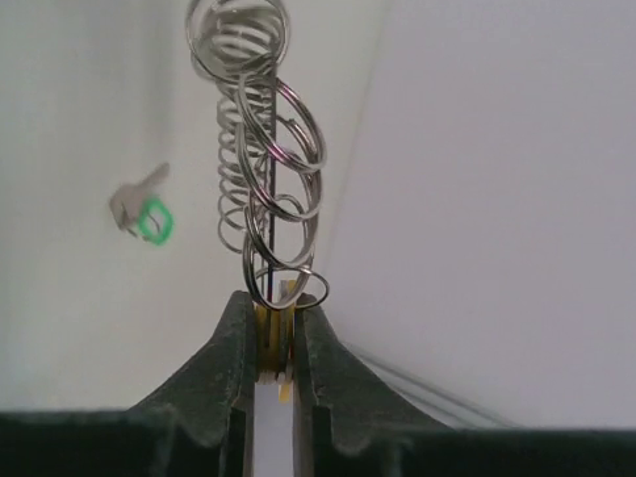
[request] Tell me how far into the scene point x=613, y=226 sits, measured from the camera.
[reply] 24.6 in
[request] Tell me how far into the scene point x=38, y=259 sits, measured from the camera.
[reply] 10.7 in
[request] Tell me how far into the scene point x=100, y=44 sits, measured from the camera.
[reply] 10.1 in
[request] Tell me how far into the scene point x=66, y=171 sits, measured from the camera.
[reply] 10.5 in
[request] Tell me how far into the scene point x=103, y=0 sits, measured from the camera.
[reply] 9.7 in
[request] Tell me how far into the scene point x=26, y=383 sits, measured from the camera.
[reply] 11.7 in
